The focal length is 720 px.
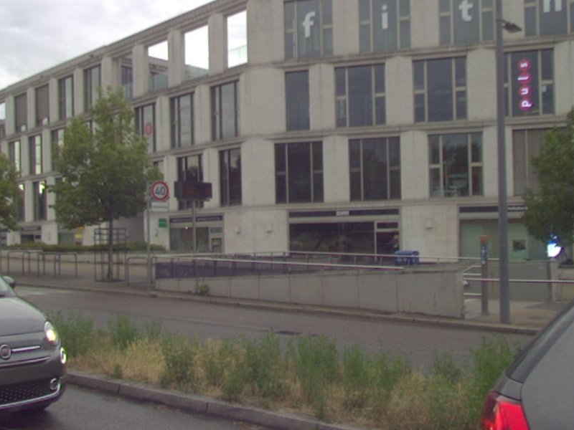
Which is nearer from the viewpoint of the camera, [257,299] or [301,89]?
[257,299]

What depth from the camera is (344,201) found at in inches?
1556

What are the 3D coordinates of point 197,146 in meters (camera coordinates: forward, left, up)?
(44.30, 5.59, 4.14)

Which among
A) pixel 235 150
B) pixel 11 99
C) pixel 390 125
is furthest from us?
pixel 11 99

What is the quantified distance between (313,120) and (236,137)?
502 centimetres

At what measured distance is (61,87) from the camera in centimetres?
5800

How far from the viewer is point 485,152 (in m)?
38.0

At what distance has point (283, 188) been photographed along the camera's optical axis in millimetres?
40584

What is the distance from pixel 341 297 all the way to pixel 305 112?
28.0 meters

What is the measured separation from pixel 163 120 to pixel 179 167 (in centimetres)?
334

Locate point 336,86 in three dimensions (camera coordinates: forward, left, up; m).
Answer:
(40.22, -2.68, 6.96)

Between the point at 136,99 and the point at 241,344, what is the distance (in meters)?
39.9

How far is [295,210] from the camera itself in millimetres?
40027

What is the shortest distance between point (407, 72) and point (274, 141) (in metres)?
8.07

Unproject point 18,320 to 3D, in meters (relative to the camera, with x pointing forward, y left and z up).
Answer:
(5.37, 2.07, -0.79)

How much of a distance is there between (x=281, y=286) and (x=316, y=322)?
301 cm

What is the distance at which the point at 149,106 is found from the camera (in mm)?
48403

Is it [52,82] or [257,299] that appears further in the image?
[52,82]

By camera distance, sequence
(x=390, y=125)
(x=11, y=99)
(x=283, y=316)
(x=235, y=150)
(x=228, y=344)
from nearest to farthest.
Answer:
(x=228, y=344), (x=283, y=316), (x=390, y=125), (x=235, y=150), (x=11, y=99)

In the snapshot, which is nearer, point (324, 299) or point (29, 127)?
point (324, 299)

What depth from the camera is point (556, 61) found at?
37.4 m

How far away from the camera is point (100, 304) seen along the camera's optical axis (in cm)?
1817

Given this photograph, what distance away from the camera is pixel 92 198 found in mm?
24463
